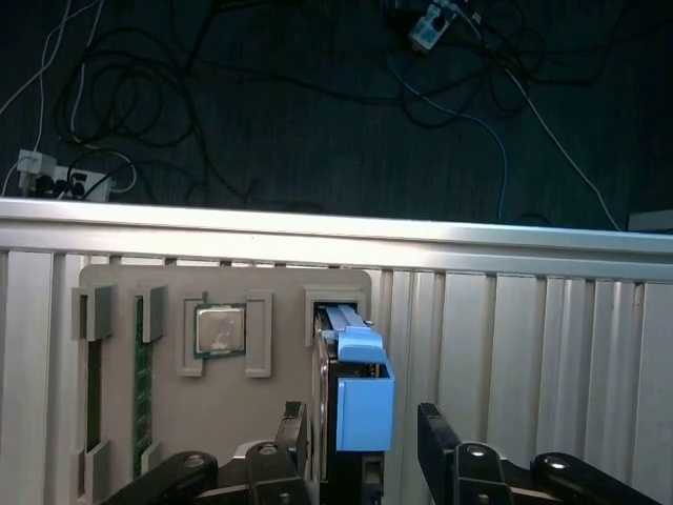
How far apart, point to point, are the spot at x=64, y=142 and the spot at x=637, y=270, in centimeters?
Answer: Roughly 128.2cm in a straight line.
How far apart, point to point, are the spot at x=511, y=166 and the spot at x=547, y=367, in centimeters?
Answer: Roughly 95.9cm in a straight line.
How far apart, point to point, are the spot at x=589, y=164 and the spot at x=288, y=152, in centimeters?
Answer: Roughly 84.5cm in a straight line.
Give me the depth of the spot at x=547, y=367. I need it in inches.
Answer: 12.5in from the camera.
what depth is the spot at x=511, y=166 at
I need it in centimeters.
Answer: It's roughly 115.2cm from the lens.
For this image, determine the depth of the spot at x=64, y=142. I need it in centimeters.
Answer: Its depth is about 110.3cm.
